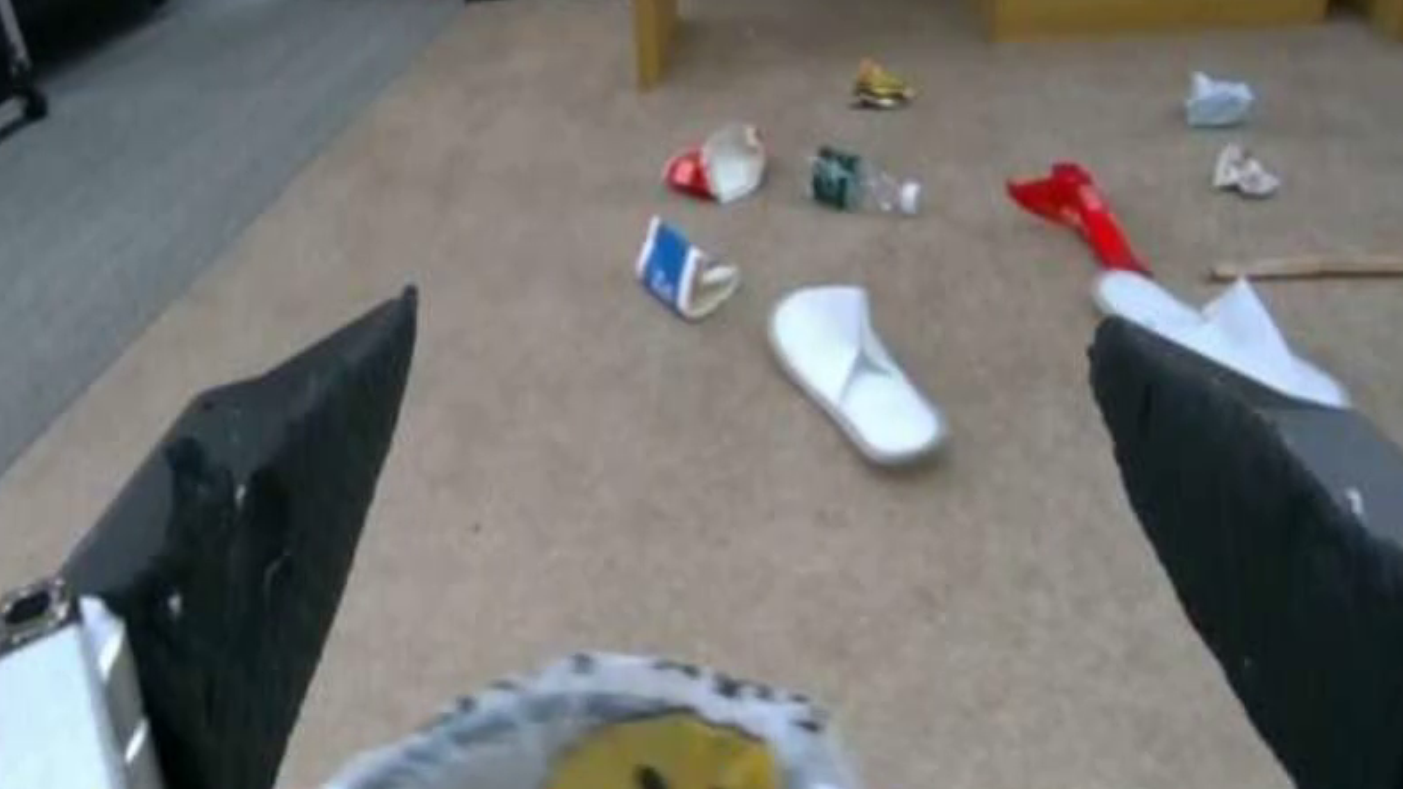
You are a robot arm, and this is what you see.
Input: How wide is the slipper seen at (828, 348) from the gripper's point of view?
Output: 3.5 in.
